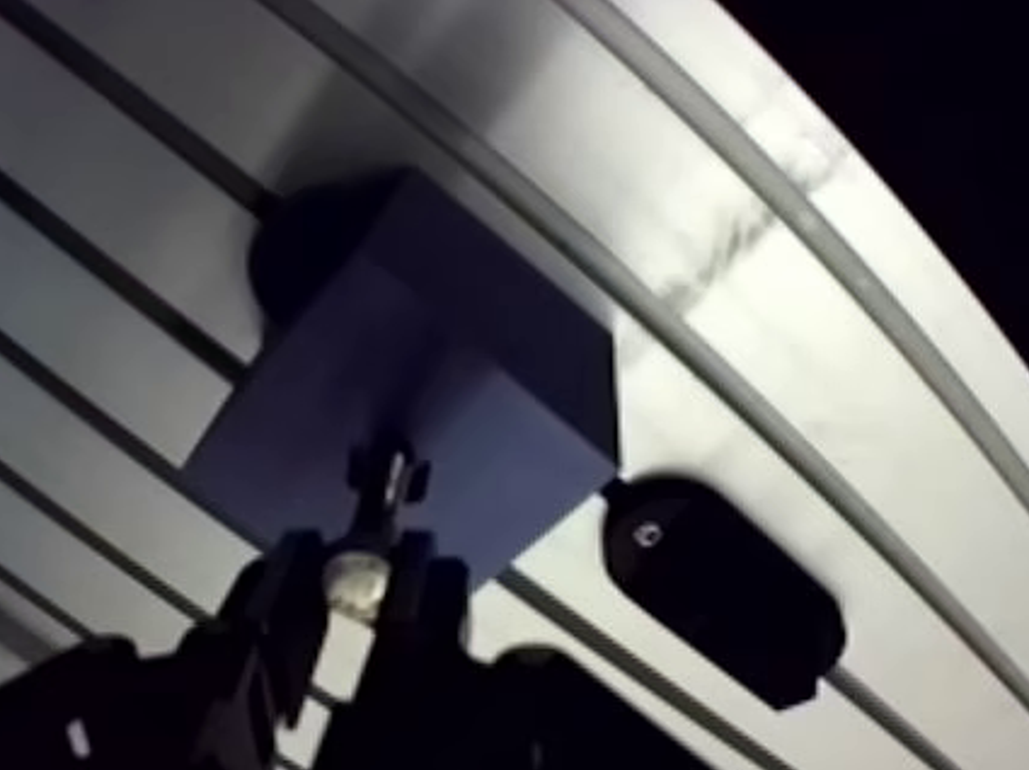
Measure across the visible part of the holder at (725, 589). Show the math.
Actual size ≈ 4.5 cm
Edge pixels: (676, 634), (763, 527)
Size in pixels = √((763 − 676)² + (634 − 527)²) = 138 px
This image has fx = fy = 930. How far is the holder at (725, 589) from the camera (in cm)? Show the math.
Depth = focal length × actual size ÷ size in pixels = 930 × 4.5 ÷ 138 = 30.3 cm
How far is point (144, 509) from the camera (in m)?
0.309
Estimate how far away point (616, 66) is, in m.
0.220
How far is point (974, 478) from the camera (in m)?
0.281
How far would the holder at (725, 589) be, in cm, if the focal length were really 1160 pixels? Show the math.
Depth = focal length × actual size ÷ size in pixels = 1160 × 4.5 ÷ 138 = 37.8 cm
